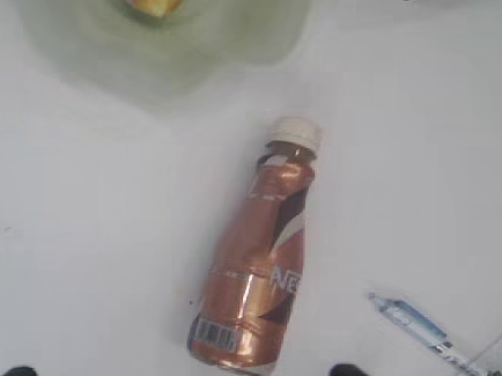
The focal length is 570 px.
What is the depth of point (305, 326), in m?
0.393
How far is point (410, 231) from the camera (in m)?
0.398
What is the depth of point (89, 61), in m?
0.387
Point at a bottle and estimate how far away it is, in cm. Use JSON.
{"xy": [236, 333], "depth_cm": 33.4}
